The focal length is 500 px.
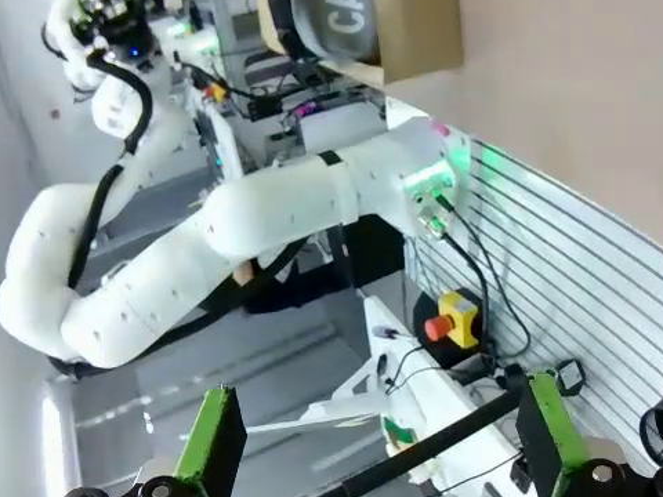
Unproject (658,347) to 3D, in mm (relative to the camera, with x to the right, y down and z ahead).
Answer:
(379, 112, 491)

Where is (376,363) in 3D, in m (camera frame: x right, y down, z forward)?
(0.102, 0.263, 1.125)

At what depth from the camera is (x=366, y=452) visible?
2.944 meters

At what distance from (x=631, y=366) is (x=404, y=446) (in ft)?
2.335

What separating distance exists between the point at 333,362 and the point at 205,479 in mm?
3932

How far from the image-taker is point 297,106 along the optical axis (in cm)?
240.1

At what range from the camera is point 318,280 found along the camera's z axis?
311.3 cm

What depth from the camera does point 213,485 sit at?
0.402 ft

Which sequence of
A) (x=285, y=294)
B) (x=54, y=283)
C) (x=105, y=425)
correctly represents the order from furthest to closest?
1. (x=105, y=425)
2. (x=285, y=294)
3. (x=54, y=283)

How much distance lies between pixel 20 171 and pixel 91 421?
2.603 metres

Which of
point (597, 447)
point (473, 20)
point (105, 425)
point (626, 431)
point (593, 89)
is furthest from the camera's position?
point (105, 425)

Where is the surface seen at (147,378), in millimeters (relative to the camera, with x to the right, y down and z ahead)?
(-1451, 1009, 3676)

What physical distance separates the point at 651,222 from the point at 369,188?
1.563ft

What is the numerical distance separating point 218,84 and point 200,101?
42.9 cm

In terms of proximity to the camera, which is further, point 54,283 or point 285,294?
point 285,294

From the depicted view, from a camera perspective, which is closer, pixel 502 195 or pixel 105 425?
pixel 502 195

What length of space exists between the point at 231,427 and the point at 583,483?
103mm

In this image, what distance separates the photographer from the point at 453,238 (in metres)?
0.754

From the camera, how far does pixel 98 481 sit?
302.8 cm

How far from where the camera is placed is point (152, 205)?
5.087 metres

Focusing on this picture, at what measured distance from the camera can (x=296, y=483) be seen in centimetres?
284.2

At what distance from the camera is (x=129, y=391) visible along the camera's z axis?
3.584 metres

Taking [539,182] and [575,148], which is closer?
[575,148]
